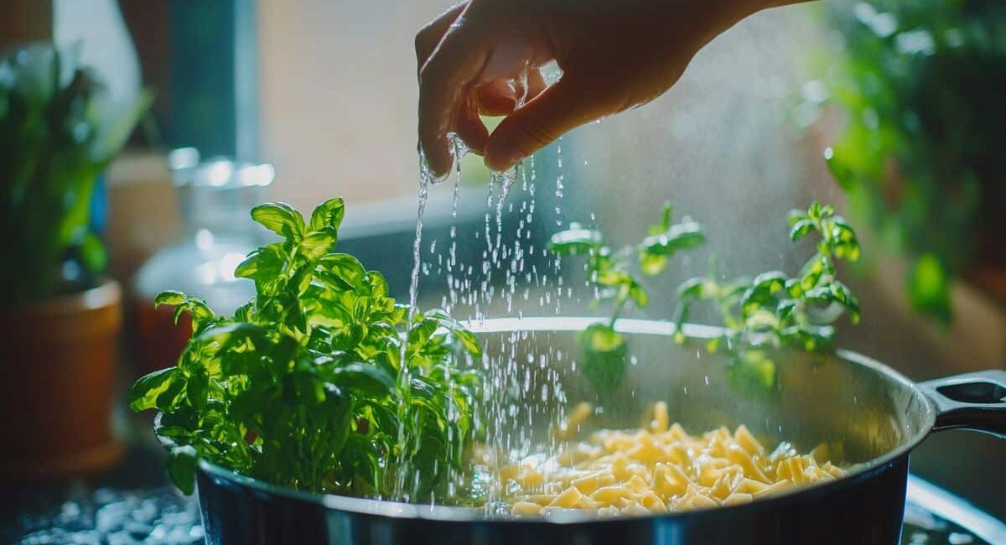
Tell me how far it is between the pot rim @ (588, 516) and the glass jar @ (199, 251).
59 cm or so.

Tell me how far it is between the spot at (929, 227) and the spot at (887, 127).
10 cm or so.

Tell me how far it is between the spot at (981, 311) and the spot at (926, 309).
5 cm or so.

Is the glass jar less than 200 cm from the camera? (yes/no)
yes

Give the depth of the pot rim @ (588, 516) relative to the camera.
53 cm from the camera.

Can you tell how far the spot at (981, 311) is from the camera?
Roughly 142 cm.

